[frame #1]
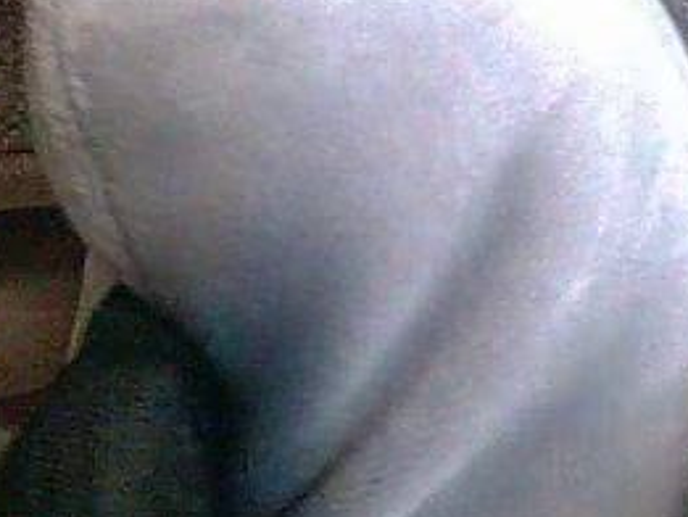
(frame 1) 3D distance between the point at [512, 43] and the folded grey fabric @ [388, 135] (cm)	1.2
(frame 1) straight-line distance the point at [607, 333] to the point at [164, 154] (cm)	3.4
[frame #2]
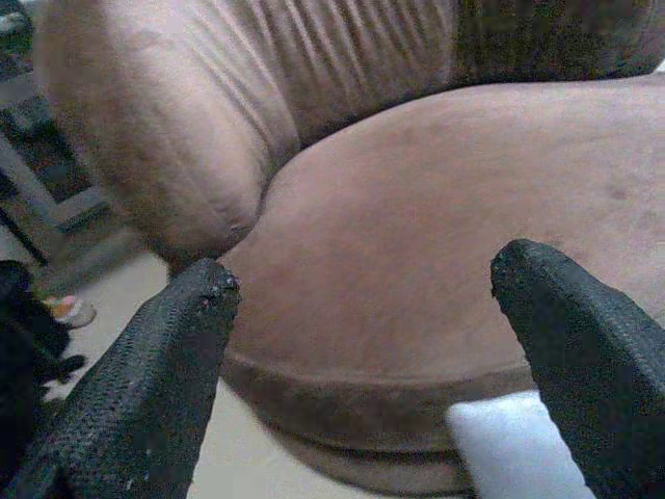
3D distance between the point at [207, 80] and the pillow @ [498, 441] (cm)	49.7
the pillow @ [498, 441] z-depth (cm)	34.1
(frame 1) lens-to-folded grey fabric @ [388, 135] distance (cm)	7.1
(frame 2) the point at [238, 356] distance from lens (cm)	42.0
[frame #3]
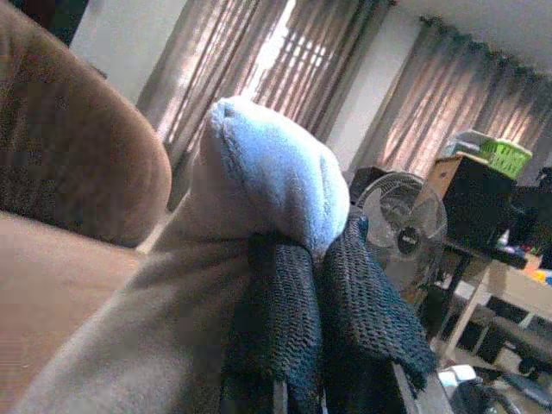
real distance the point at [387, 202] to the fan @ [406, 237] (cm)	14.1
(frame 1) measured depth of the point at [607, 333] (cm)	7.6
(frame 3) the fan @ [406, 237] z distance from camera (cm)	120.7
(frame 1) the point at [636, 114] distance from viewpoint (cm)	7.8
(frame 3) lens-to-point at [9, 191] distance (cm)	57.8
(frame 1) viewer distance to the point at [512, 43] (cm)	7.4
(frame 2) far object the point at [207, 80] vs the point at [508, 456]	point at [207, 80]
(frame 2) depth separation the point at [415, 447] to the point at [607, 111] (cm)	9.6
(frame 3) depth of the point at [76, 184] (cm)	61.4
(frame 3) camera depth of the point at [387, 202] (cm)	119.5
